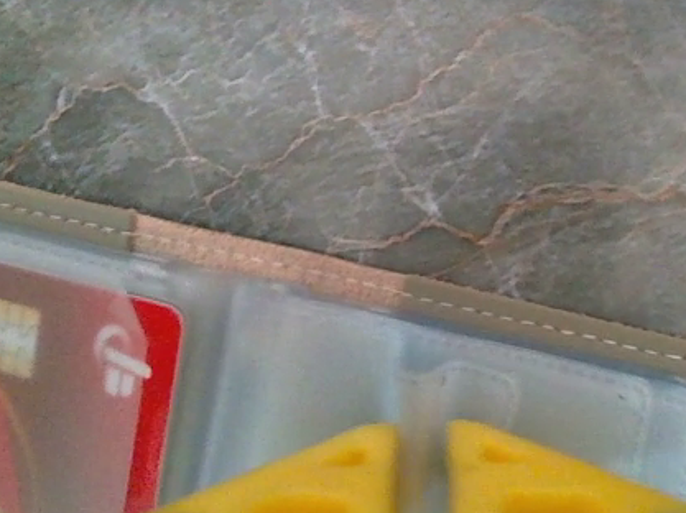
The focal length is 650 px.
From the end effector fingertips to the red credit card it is 6.0 cm.
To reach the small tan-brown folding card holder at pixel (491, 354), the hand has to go right.
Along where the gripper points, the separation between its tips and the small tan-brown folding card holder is 1.0 cm.
